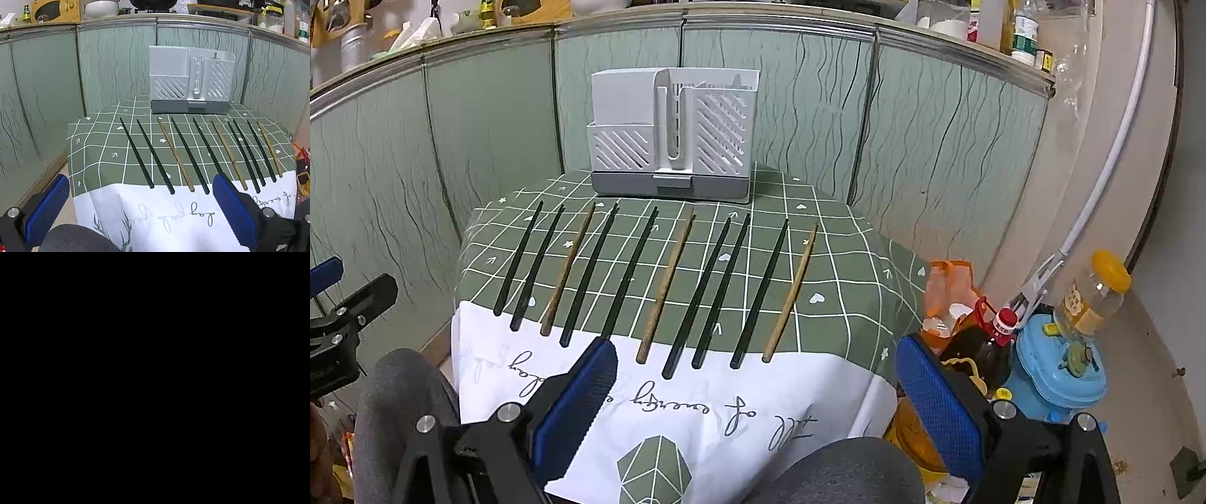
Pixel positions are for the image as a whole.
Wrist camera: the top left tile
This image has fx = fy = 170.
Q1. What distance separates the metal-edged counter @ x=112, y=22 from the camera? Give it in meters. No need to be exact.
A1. ~0.74m

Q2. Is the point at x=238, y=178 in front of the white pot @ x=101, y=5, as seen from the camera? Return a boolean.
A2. True

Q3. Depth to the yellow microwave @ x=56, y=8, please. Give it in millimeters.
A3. ~853mm

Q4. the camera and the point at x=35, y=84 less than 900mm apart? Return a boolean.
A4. True

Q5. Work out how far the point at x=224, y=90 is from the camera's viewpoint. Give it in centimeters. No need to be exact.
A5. ~47cm

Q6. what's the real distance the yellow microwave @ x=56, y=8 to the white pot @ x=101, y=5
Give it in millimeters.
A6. ~479mm

